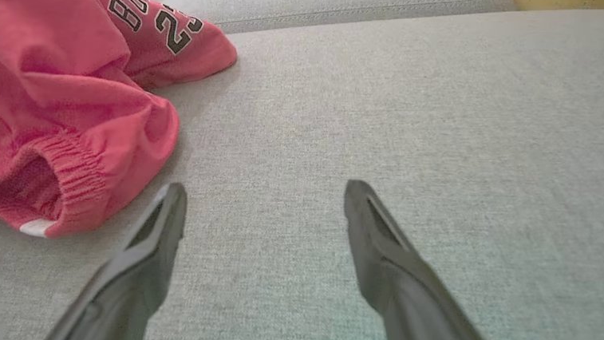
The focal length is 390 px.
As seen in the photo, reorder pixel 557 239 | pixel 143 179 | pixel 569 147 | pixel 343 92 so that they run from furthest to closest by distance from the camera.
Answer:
pixel 343 92
pixel 569 147
pixel 143 179
pixel 557 239

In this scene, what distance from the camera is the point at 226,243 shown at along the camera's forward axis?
174mm

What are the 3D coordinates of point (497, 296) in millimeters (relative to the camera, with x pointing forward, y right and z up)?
(154, 72, -47)

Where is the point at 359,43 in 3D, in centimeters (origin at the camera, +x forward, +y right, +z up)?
(33.1, 4.7, 10.5)

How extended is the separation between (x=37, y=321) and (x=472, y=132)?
0.229 meters

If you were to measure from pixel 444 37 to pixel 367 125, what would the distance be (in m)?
0.151

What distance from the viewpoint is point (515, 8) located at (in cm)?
57.1

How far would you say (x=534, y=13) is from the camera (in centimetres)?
37.7

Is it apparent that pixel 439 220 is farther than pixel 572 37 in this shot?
No

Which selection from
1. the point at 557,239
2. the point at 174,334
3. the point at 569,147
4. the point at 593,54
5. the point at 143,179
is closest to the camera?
the point at 174,334

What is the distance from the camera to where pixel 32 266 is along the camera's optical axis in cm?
17.0

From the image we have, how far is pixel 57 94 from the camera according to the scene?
168 mm

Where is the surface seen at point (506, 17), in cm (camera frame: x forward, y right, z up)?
(37.2, 18.4, 13.8)

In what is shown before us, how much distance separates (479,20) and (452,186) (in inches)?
9.57

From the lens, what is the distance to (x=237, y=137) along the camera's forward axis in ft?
0.753

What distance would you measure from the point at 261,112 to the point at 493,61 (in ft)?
0.555

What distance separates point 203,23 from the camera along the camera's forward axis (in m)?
0.273

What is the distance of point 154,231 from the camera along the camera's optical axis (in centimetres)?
8.7

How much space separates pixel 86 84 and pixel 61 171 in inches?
1.80

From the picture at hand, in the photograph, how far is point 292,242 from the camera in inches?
6.80

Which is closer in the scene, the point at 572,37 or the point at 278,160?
the point at 278,160

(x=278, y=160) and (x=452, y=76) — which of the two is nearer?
(x=278, y=160)

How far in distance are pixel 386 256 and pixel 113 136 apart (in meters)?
0.142
